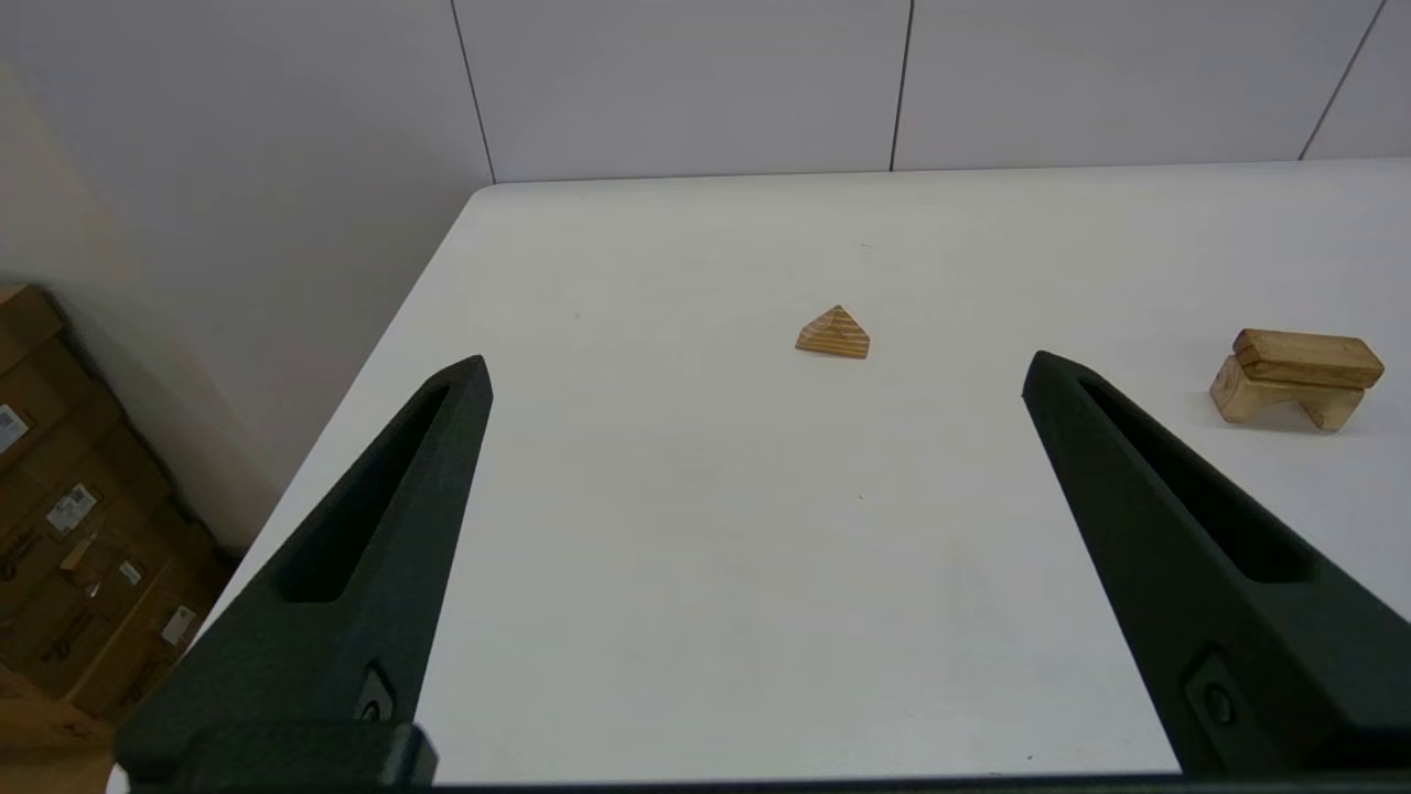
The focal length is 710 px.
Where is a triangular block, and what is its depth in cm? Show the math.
Pixel: (835, 332)
Edges: (806, 326), (866, 334)
Span in pixels = sqrt((866 - 806)^2 + (334 - 326)^2) = 61 px
Physical span: about 4.1 cm
Distance = focal length * physical span / span in pixels = 710 * 4.1 / 61 = 47.7 cm
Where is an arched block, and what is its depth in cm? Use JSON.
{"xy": [1268, 398], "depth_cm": 40.2}
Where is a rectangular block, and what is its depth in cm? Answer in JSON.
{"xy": [1306, 356], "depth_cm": 39.0}
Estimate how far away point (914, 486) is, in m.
0.387
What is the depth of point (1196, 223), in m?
0.602
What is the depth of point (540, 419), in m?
0.439
